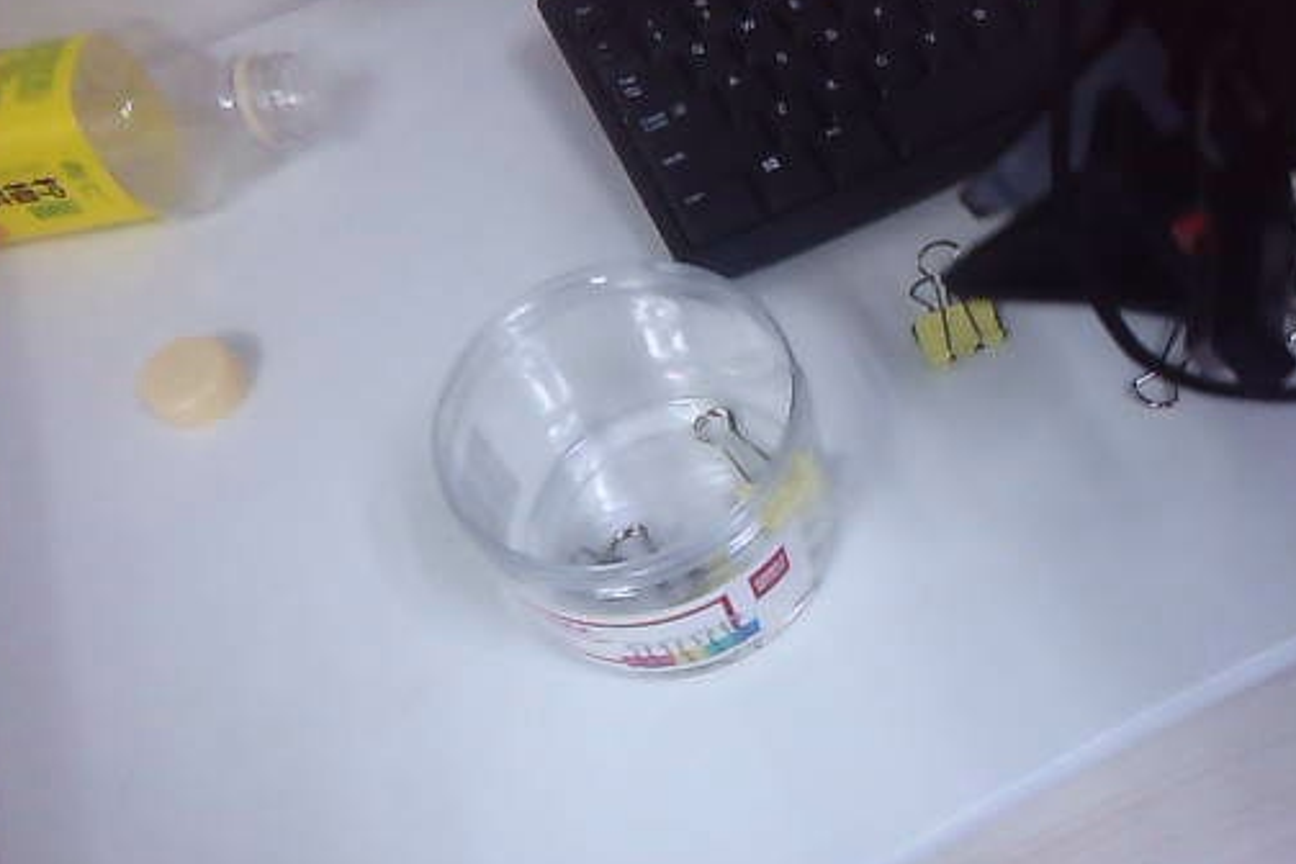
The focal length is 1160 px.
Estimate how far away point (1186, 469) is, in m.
0.347
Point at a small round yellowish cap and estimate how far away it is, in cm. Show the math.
Pixel: (191, 381)
Edge pixels: (194, 338), (194, 425)
Apparent size = 425 - 338 = 87 px
True size ≈ 3.2 cm
Distance = focal length * true size / apparent size = 1160 * 3.2 / 87 = 42.7 cm
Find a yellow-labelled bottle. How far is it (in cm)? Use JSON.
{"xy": [86, 142], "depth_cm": 41.8}
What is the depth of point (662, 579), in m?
0.292
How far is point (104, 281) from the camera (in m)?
0.451
